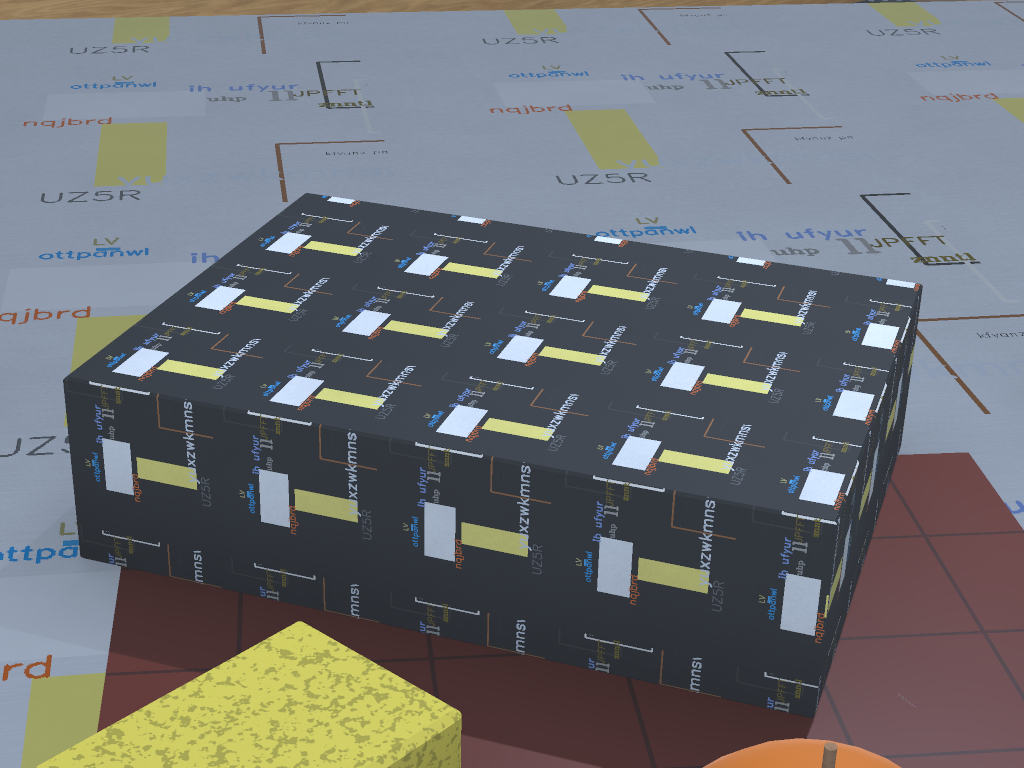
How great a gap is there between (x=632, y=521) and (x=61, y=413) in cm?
24.8

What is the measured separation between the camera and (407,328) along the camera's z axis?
21.81 inches

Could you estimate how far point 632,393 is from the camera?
518 millimetres

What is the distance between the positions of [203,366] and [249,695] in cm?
13.0

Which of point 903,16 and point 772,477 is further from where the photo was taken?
point 903,16

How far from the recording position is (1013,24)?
113.1 centimetres

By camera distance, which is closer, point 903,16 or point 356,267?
point 356,267

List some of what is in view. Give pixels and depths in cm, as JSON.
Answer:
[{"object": "box", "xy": [510, 441], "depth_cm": 49.0}]

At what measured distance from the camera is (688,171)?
872mm

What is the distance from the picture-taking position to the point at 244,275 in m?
0.59

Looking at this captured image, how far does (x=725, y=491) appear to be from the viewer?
18.43 inches

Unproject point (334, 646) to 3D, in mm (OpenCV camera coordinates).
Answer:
(-44, 65, 447)

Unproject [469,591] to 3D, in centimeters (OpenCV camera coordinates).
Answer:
(-1.2, 5.8, 50.3)

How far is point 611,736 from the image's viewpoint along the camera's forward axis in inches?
18.68

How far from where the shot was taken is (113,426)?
1.706ft

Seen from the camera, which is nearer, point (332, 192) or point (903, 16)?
point (332, 192)

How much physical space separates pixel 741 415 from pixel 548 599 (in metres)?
0.08

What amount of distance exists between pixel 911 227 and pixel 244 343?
38.1cm
